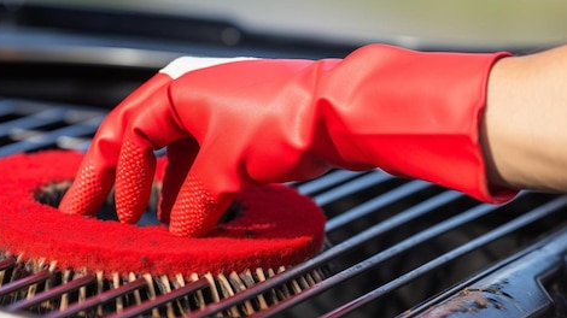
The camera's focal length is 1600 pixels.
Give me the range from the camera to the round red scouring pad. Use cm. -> 89.7
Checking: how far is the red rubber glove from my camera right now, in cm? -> 89.7
